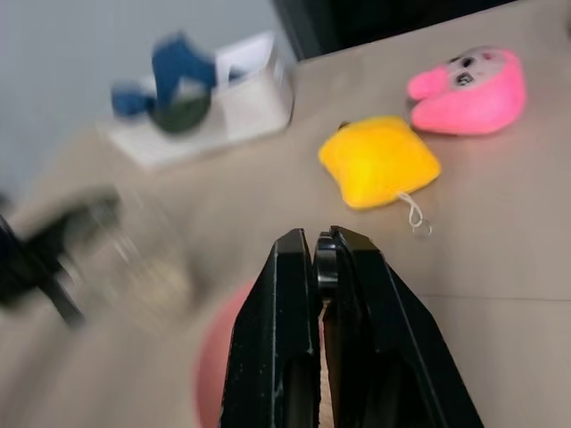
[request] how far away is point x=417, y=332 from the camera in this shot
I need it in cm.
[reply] 6.2
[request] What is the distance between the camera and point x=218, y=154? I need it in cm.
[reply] 47.9
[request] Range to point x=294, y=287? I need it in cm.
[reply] 6.9
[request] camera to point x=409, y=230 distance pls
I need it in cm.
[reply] 29.6
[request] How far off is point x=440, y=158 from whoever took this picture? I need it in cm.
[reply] 32.3
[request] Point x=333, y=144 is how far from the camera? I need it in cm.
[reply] 33.7
